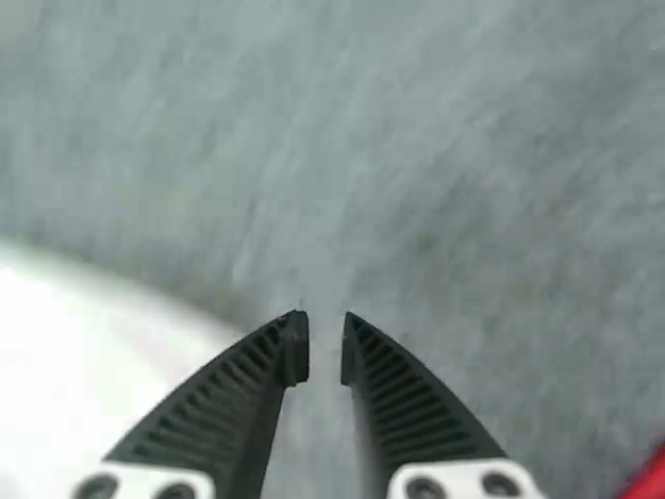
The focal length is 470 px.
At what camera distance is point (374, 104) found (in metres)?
0.169

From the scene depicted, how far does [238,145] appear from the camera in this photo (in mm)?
167

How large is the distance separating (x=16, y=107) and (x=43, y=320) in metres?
0.075

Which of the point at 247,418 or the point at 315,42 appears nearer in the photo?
the point at 247,418

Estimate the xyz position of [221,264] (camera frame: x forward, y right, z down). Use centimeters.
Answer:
(17.3, -4.5, 0.5)

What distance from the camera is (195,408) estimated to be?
91 millimetres

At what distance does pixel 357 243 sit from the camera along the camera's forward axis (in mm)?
177

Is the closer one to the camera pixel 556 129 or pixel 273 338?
pixel 273 338

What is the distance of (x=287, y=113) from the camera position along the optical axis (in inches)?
6.58

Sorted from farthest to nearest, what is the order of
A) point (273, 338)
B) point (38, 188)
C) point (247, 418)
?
1. point (38, 188)
2. point (273, 338)
3. point (247, 418)

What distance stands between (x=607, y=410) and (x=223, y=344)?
161 millimetres

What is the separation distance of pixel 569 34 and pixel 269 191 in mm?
124

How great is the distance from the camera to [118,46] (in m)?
0.159

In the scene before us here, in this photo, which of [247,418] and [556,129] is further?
[556,129]

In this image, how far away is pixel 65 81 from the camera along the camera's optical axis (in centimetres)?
15.9

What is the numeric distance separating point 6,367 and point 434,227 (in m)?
0.168

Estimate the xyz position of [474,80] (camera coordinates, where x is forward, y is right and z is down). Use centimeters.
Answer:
(17.2, 4.8, -6.2)

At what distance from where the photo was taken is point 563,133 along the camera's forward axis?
17.7 cm

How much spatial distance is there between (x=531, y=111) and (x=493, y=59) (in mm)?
24

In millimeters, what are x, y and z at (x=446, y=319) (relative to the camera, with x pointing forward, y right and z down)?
(185, 41, 27)

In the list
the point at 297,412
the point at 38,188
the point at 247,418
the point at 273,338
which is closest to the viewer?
the point at 247,418

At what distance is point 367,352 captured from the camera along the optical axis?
0.114m

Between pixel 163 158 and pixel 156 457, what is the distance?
4.50 inches
